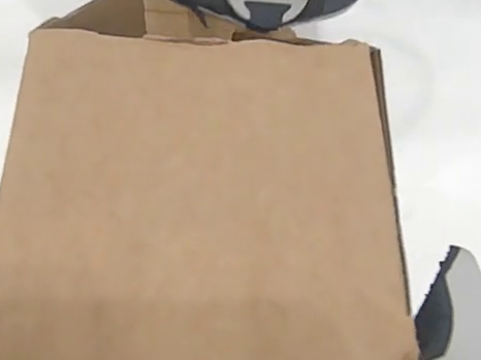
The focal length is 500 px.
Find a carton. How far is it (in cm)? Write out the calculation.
Position in the image: (192, 191)
Opposite edges: (4, 169), (402, 241)
Span in pixels = √((402 − 4)² + (241 − 169)²) = 404 px
Physical span ≈ 8.3 cm
Distance from the camera = focal length × physical span ÷ span in pixels = 500 × 8.3 ÷ 404 = 10.3 cm
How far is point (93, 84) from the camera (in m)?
0.111
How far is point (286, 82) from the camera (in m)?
0.112
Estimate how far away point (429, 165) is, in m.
0.196
